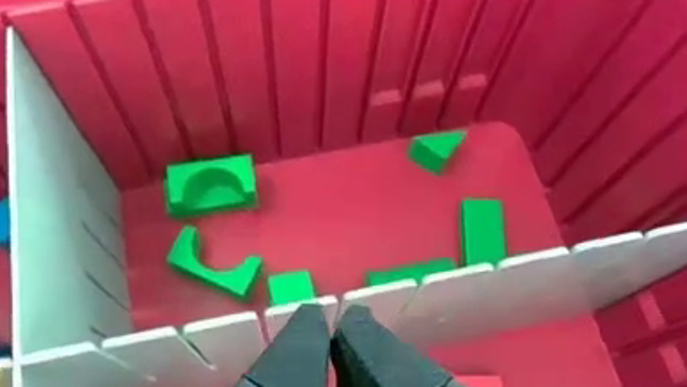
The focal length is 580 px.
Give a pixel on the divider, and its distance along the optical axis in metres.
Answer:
[554,265], 0.206 metres

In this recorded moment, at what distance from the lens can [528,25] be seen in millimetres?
302

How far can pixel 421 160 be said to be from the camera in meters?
0.35

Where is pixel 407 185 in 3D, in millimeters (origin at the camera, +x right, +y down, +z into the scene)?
(37, -4, 350)

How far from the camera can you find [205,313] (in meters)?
0.30

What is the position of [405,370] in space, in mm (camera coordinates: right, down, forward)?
(8, 24, 77)

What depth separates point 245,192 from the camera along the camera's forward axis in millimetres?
317

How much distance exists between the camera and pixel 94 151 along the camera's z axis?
29.4 centimetres

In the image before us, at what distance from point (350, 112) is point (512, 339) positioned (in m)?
0.15

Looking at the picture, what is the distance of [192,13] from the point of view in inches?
9.25

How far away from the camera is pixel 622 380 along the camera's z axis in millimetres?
310

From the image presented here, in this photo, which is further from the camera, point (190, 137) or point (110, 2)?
point (190, 137)

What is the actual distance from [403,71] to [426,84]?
0.02 meters

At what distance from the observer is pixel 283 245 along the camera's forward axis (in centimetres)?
32.7

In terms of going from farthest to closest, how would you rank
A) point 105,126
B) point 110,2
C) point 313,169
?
point 313,169, point 105,126, point 110,2

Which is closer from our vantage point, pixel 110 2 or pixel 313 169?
pixel 110 2

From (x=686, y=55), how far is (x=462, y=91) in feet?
0.37

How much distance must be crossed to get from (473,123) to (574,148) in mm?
67
